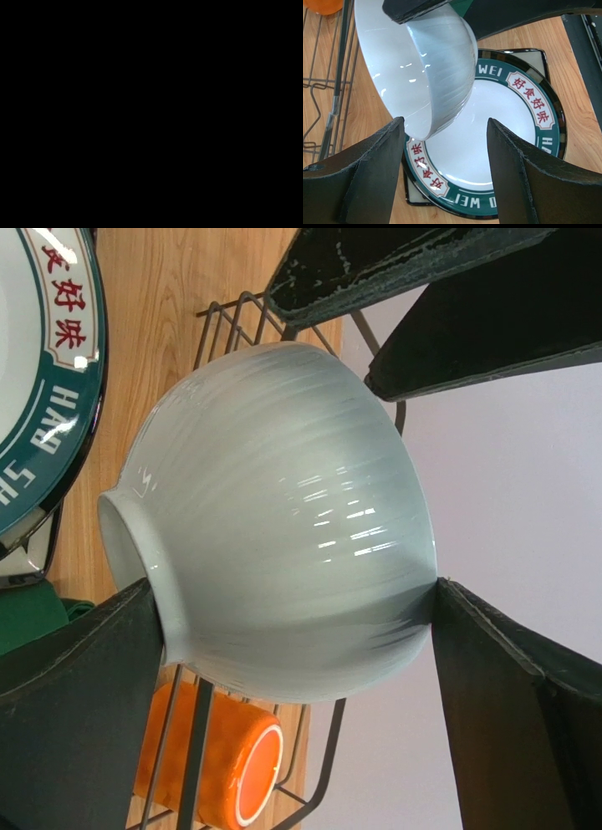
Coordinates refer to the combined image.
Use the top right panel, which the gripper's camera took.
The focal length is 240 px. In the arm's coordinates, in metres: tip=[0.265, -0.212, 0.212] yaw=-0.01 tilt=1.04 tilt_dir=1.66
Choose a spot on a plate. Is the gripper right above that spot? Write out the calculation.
Plate: pixel (530, 100)
Spot straight below the gripper: (446, 126)
Gap right in the picture ≈ 0.084 m
Gap up in the picture ≈ 0.038 m
Picture right, in the arm's axes = (cos(yaw), sin(yaw)) = (cos(-0.01), sin(-0.01)) = (1.000, -0.010)
Picture up, in the arm's axes = (-sin(yaw), cos(yaw)) = (0.010, 1.000)
Move = gap right * picture right + gap up * picture up = 0.084 * (1.000, -0.010) + 0.038 * (0.010, 1.000) = (0.084, 0.037) m
Target = tip + move = (0.265, -0.212) + (0.084, 0.037) = (0.349, -0.175) m
Length of the move = sqrt(0.084^2 + 0.037^2) = 0.092 m
Lined up (within 0.02 m)? 0.092 >= 0.02, so no
